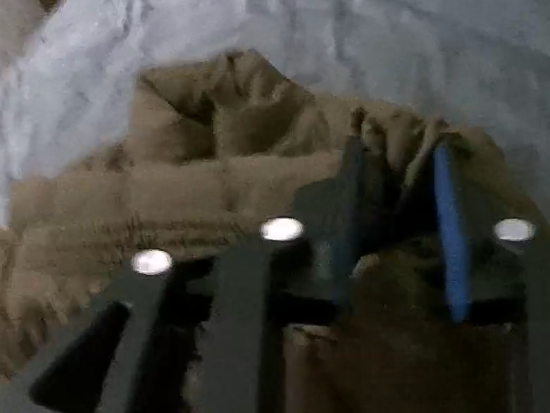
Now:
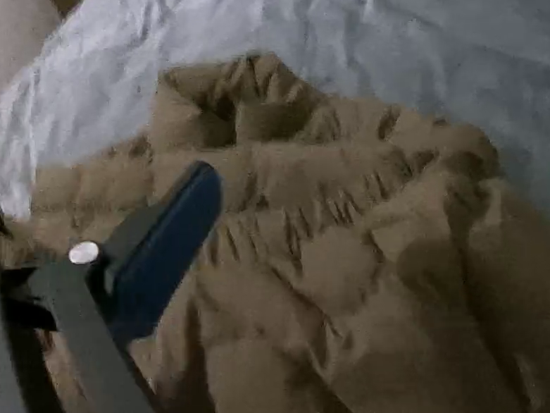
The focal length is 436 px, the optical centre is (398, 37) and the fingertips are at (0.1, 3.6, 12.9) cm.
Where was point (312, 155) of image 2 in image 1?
[292, 163]
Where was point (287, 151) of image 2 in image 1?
[267, 161]
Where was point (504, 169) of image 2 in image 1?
[511, 170]
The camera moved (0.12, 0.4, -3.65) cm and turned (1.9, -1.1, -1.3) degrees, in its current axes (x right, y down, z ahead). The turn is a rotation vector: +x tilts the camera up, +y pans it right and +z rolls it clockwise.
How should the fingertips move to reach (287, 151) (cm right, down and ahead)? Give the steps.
Same point in image 1: (267, 161)
Lens distortion: large, but it has little effect on this depth
Without the rotation = (267, 161) rotated by (-1.9, 1.1, 1.3) degrees = (272, 173)
Shift in y = 173 - 151 = 22 px
Pixels from centre = 173 - 37 = 136 px
Depth = (focal length × move down - pixels from centre × move ahead) / shift = (436 × 0.4 - 136 × (-3.65)) / 22 = (174.4 - (-496.4)) / 22 = 670.8 / 22 = 30.5 cm
Right of the camera ≈ -8.1 cm
Down from the camera ≈ 8.4 cm
Offset = (right, down, depth) - fingertips = (-8.1, 8.4, 30.5) - (0.1, 3.6, 12.9) = (-8.2, 4.8, 17.6) cm
Between the fingers? no
